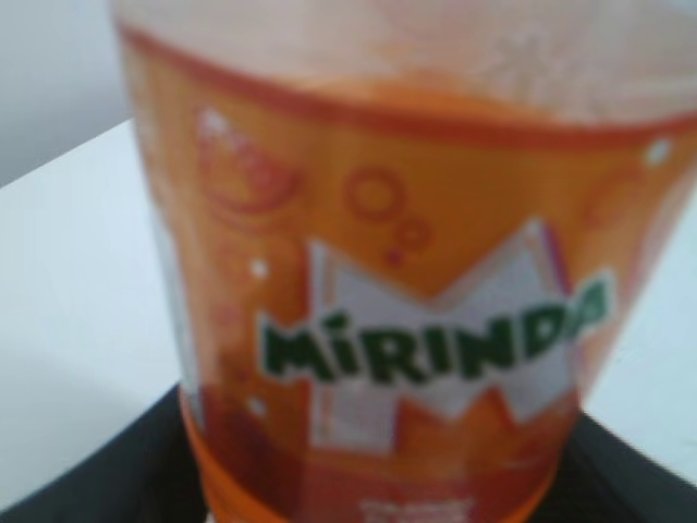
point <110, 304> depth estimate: 292 mm
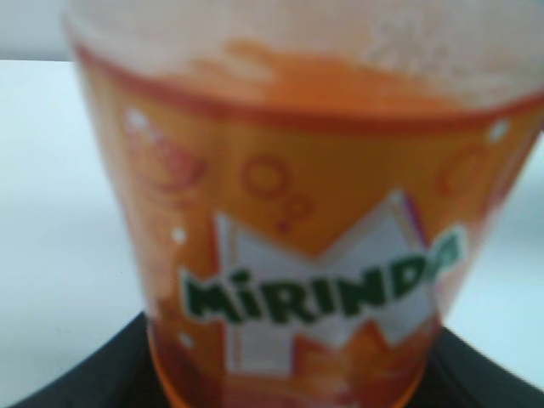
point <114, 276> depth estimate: 222 mm
